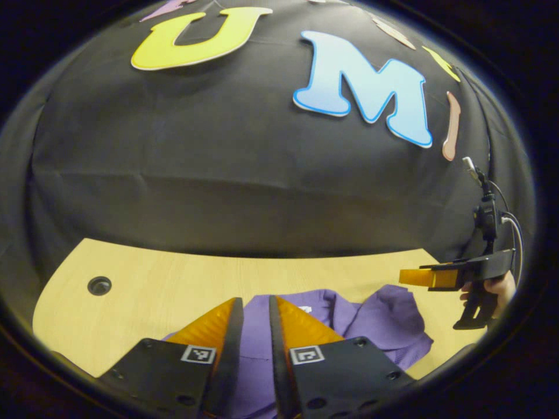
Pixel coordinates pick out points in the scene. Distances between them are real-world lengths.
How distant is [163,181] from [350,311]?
0.481 m

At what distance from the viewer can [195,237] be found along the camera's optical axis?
39.7 centimetres

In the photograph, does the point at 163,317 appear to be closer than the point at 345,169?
Yes

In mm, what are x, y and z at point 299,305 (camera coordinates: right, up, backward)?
(43, -207, -312)

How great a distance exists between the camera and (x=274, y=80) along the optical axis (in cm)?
29.0

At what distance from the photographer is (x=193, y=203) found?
364 mm

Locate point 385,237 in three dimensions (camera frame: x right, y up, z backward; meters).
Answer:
(0.334, -0.094, -0.512)

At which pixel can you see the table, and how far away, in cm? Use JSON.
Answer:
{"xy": [148, 285], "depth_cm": 25.7}

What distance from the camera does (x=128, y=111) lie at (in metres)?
0.254

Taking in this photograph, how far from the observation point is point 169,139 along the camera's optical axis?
0.302 m

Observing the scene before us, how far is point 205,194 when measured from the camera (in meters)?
0.361

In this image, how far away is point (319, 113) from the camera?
1.074 ft

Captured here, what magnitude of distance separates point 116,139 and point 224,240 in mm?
384

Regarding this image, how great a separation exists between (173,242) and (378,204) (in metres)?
0.536

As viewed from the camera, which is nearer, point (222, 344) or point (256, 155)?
point (222, 344)

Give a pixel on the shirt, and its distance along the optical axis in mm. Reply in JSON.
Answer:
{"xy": [381, 317], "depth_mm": 282}

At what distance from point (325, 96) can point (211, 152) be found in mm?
269

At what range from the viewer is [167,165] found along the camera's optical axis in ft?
1.055

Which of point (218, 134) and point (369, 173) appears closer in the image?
point (218, 134)
